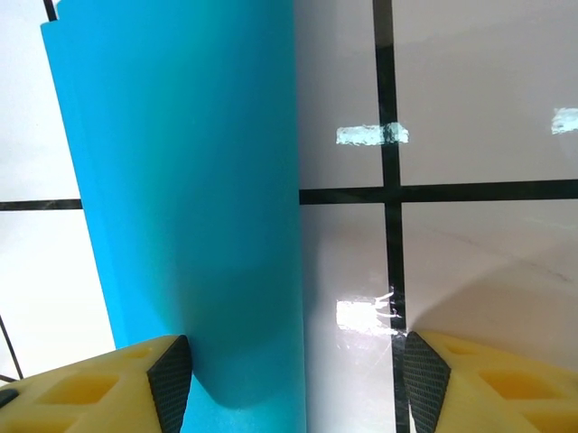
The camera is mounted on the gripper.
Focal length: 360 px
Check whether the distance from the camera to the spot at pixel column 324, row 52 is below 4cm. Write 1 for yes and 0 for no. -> 0
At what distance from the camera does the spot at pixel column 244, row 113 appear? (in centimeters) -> Roughly 7.8cm.
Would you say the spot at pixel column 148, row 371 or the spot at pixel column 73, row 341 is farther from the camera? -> The spot at pixel column 73, row 341 is more distant.
